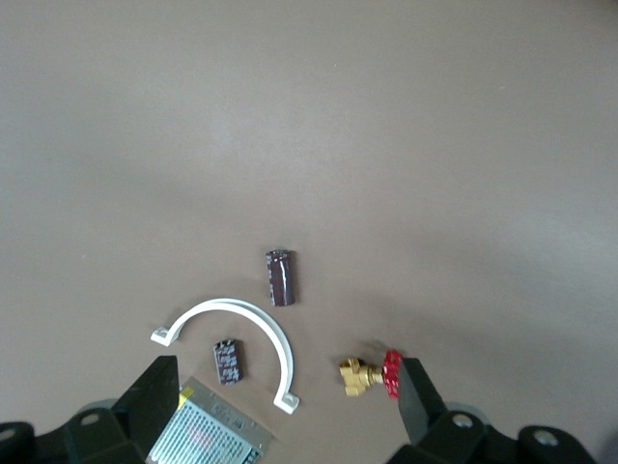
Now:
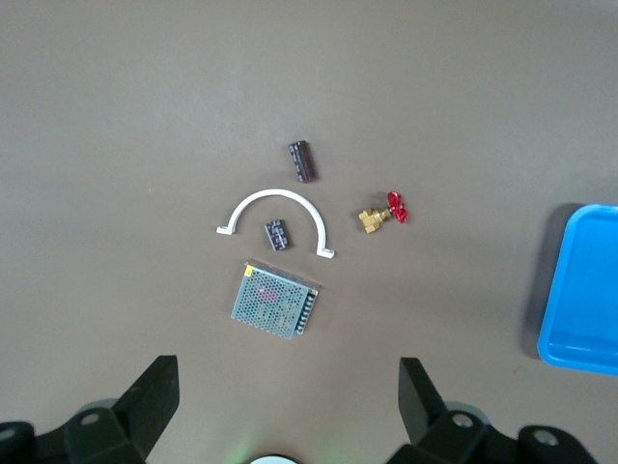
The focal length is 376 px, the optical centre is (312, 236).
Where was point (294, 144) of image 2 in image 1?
[275, 255]
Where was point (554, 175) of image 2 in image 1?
out of view
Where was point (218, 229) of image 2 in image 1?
[154, 335]
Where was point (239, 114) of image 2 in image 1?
[214, 193]
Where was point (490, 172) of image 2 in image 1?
[534, 354]
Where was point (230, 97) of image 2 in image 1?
[207, 168]
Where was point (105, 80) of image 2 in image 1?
[57, 109]
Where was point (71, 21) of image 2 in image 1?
[30, 26]
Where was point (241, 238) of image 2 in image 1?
[184, 348]
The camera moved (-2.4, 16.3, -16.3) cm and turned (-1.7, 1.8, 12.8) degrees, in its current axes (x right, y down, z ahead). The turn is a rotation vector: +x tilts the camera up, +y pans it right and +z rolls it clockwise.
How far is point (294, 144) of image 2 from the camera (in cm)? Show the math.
Same point in image 1: (275, 255)
Lens distortion: small
Corrected for the turn = (275, 255) rotated by (1.7, -1.8, -12.8) degrees = (267, 253)
Shift in y = 253 - 144 = 109 px
Pixels from centre = 253 - 236 = 17 px
Depth = (focal length × move down - pixels from centre × move ahead) / shift = (376 × 16.3 - 17 × (-16.3)) / 109 = (6128.8 - (-277.1)) / 109 = 6405.9 / 109 = 58.8 cm
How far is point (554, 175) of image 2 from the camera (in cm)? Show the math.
Same point in image 1: out of view, so can't triangulate
Estimated depth ≈ 57.8 cm
